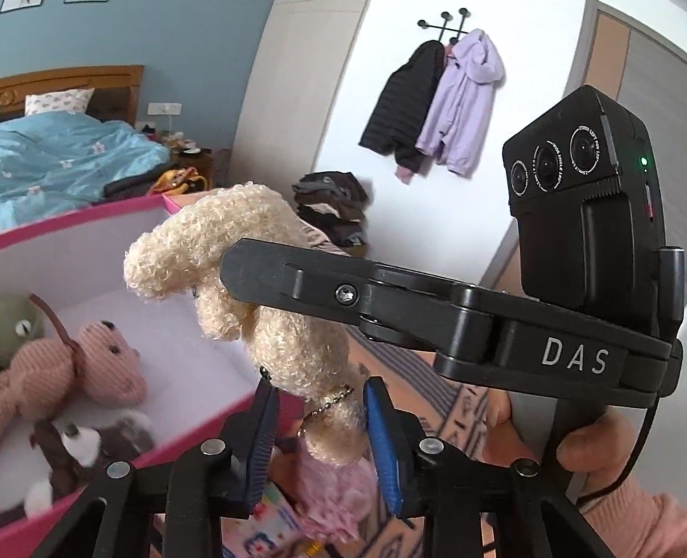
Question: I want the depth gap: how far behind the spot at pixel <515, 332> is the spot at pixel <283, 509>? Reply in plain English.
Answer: The spot at pixel <283, 509> is more remote from the camera than the spot at pixel <515, 332> by 3.8 inches.

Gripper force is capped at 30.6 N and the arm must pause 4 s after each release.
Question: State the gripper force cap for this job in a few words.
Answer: 30.6 N

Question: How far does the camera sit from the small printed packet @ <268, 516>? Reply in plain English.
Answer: The camera depth at the small printed packet @ <268, 516> is 5.9 inches.

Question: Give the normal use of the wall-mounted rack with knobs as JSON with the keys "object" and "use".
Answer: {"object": "wall-mounted rack", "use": "hanging coats and jackets"}

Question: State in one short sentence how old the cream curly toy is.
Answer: I can't tell the toy's age from a photo.

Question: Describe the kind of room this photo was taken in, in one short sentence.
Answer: It is a bedroom with a bed against a blue wall.

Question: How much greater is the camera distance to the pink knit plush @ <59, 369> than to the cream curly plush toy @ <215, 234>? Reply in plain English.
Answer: Measured from the camera, the pink knit plush @ <59, 369> sits behind the cream curly plush toy @ <215, 234> by 1.8 inches.

